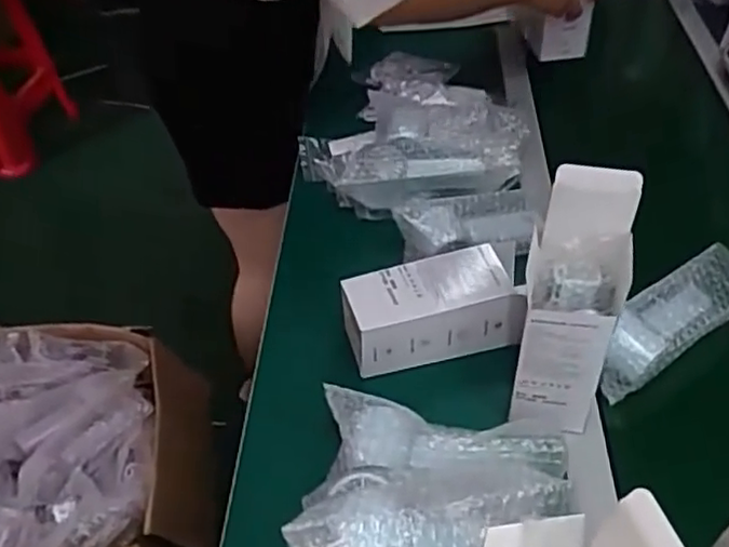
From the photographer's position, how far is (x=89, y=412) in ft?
3.570

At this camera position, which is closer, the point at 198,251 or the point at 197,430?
the point at 197,430

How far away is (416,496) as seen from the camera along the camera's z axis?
0.484m

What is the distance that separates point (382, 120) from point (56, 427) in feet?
2.139

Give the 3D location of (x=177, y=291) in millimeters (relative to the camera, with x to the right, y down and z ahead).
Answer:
(-561, 57, 2214)

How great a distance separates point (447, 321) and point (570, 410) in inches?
5.56

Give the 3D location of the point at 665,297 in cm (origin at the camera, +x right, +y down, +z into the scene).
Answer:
(31.4, 2.6, 70.8)

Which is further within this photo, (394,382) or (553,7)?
(553,7)

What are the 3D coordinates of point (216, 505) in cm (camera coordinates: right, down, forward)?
(-23.2, 37.0, 114.6)

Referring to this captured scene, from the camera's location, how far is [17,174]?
212.8 cm

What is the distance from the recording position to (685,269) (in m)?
0.714

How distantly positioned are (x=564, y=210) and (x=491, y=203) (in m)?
0.259

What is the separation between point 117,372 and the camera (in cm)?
115.4

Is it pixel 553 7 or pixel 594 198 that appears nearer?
pixel 594 198

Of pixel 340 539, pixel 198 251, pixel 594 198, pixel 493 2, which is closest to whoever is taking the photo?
pixel 340 539

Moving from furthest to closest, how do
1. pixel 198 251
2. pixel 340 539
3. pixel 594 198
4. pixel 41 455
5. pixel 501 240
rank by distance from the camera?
1. pixel 198 251
2. pixel 41 455
3. pixel 501 240
4. pixel 594 198
5. pixel 340 539

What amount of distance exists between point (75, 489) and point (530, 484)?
751mm

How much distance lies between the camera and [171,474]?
1150 millimetres

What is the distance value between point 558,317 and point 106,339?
0.849 metres

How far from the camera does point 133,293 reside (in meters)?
2.236

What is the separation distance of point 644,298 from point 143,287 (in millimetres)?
1802

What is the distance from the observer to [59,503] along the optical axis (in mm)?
1004

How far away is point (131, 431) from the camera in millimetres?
1036
